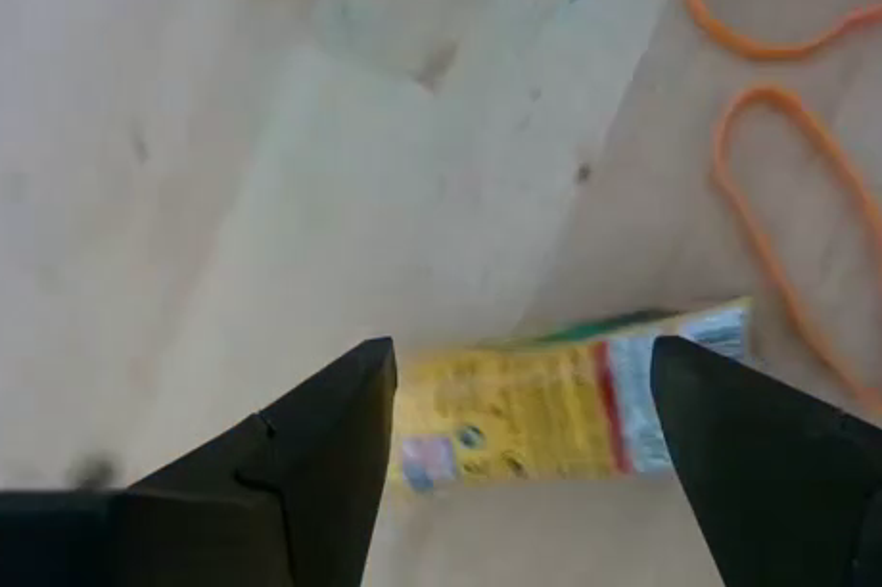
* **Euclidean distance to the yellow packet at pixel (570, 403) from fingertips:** 4 centimetres
